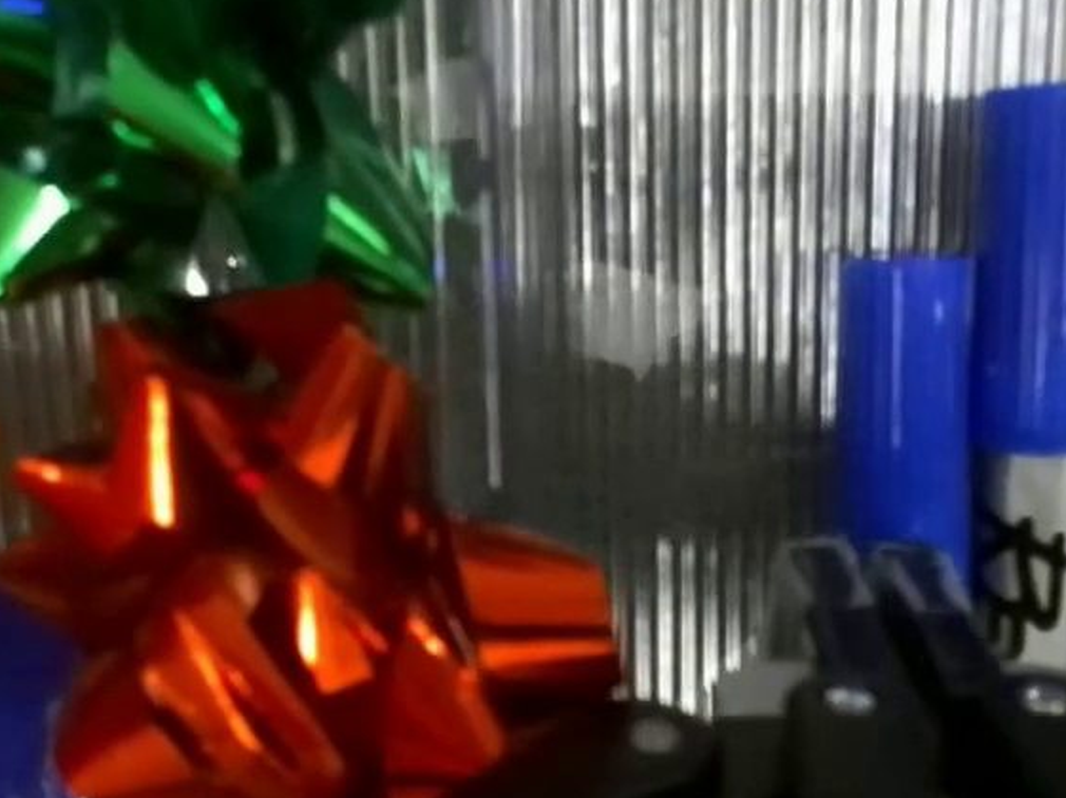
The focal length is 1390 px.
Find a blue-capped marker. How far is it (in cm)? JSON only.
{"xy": [903, 377], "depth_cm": 17.0}
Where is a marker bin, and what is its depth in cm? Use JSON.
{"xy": [715, 52], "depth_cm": 18.0}
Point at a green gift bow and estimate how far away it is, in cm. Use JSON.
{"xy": [128, 52], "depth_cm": 11.3}
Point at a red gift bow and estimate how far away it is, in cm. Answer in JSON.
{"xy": [278, 565], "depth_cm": 12.0}
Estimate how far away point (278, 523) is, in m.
0.119
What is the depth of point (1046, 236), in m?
0.166
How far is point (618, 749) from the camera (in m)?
0.117
